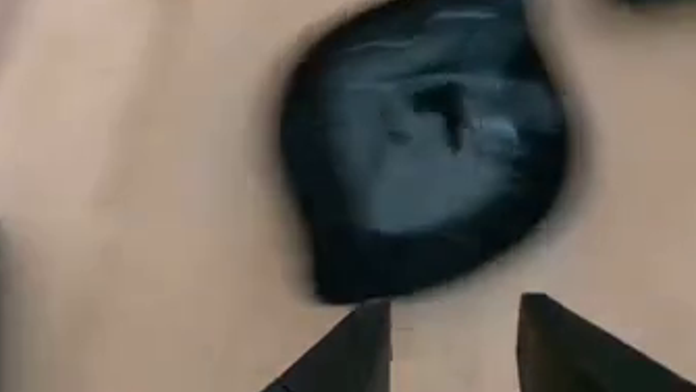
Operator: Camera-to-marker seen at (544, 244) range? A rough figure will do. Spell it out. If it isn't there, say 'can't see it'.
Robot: can't see it
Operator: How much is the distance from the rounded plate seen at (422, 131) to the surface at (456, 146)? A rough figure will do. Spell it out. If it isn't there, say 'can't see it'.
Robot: one centimetre
